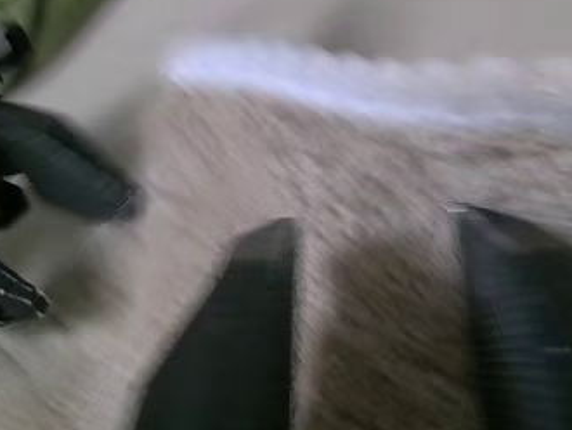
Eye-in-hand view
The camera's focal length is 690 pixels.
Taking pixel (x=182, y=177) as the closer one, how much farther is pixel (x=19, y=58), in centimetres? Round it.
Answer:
4 cm, approximately.
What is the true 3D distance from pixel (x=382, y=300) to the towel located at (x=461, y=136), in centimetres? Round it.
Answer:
Roughly 3 cm.
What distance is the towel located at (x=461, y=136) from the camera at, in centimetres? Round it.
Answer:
Maybe 10 cm.
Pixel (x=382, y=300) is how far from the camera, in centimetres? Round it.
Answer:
I'd say 10 cm.
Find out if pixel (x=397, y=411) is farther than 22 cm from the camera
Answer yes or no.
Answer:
No.
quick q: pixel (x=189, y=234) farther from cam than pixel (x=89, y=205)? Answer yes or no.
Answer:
No.
